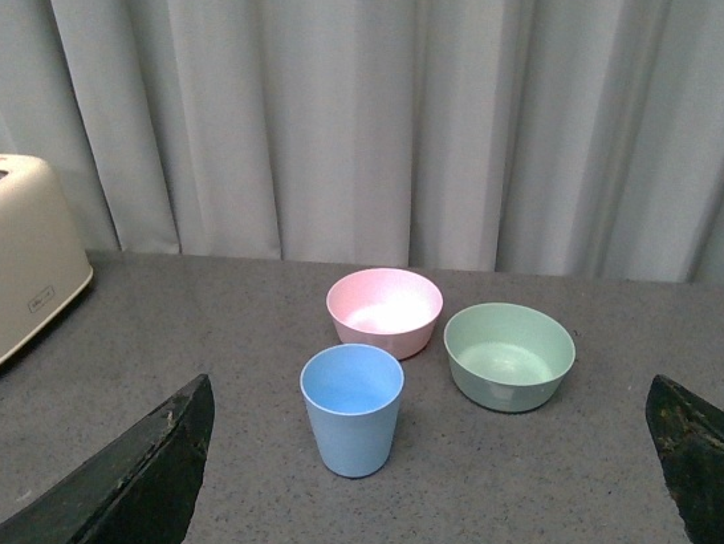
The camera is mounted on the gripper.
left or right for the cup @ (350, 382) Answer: Left
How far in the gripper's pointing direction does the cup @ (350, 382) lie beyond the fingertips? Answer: ~256 mm
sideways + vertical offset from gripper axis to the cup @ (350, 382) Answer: Left: 30 mm, down: 230 mm
